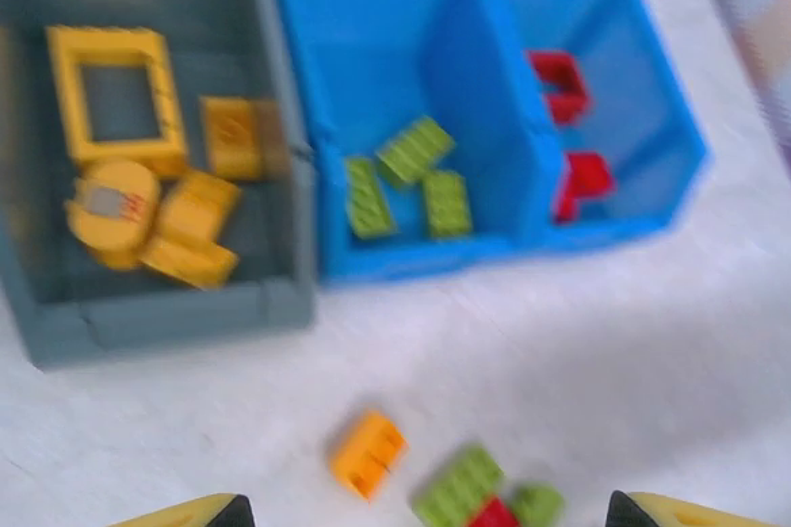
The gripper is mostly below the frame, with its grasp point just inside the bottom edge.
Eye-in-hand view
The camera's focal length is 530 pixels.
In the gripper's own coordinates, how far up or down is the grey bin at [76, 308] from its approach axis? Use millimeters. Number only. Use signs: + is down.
43
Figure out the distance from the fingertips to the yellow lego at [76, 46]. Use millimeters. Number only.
400
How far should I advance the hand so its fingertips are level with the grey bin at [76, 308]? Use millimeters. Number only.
183
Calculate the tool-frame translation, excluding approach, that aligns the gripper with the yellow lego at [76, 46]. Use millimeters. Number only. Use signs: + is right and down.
(-227, -82)
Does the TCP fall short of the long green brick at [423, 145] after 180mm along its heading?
yes
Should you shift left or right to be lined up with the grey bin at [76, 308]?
left
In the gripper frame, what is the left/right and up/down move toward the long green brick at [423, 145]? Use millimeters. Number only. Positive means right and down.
(-2, -11)
